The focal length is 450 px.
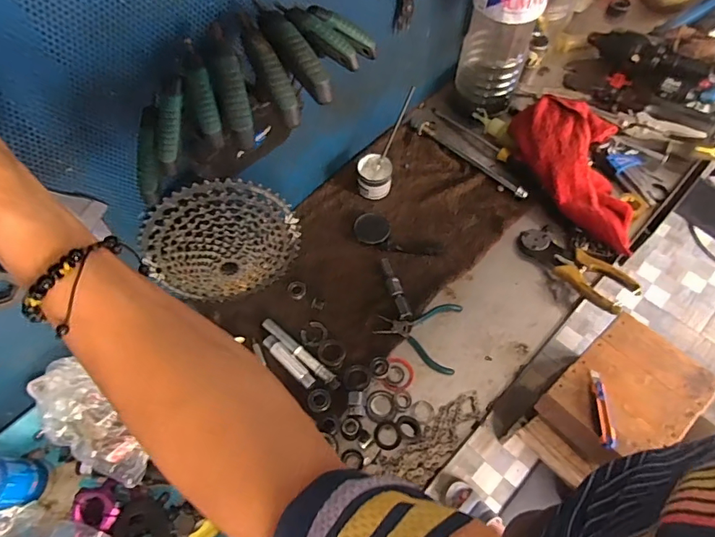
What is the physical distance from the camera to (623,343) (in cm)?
110.3

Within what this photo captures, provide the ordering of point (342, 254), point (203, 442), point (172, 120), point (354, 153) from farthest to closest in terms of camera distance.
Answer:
point (354, 153)
point (342, 254)
point (172, 120)
point (203, 442)

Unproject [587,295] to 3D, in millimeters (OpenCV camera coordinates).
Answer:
(312, 38, 616)

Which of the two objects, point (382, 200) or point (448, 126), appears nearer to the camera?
point (382, 200)

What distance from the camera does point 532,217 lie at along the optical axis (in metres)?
0.715

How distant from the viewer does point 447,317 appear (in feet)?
2.082

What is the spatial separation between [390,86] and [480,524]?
680 mm

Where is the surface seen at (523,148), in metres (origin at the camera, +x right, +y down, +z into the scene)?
(0.258, -0.186, 0.718)

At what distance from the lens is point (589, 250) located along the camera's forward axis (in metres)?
0.674

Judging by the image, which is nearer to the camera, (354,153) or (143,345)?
(143,345)

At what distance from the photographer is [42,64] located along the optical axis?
1.180ft

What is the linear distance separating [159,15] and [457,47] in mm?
552

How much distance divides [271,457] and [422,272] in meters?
0.458

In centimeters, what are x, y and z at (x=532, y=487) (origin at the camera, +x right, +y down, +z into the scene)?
(52.2, 65.5, 132.9)

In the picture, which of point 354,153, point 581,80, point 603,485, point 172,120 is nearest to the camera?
point 172,120

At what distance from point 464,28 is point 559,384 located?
788mm

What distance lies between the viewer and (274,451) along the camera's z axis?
0.253 metres

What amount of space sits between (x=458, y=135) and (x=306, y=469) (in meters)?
0.689

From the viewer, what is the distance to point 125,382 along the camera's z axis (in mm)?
235

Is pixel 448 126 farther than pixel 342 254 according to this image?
Yes

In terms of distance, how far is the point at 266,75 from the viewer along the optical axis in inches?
16.10

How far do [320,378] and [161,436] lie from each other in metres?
0.368

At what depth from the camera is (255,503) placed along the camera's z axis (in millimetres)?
236
